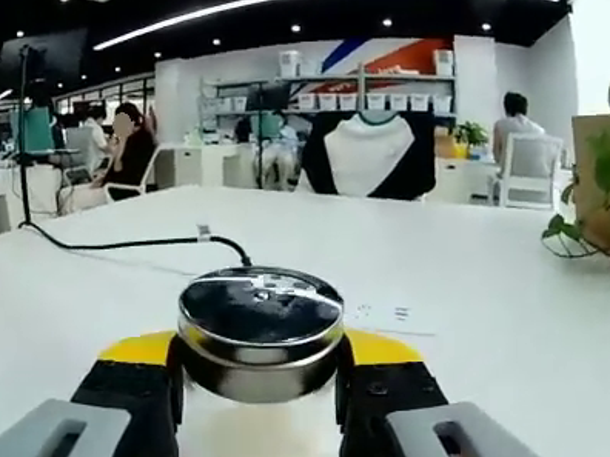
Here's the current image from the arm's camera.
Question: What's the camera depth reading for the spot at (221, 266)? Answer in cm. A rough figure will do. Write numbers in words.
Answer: Forty-one centimetres.

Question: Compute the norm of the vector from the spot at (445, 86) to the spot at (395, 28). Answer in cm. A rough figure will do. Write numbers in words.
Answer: One hundred twenty-one centimetres.

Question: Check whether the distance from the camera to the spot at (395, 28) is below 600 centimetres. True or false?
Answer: True.

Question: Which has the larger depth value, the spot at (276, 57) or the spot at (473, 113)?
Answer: The spot at (276, 57).

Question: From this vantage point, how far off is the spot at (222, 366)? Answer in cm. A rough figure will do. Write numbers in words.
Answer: Eight centimetres.

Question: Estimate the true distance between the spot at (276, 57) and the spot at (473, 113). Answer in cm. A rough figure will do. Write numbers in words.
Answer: Three hundred eighteen centimetres.

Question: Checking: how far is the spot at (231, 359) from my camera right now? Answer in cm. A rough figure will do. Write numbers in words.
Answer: Eight centimetres.

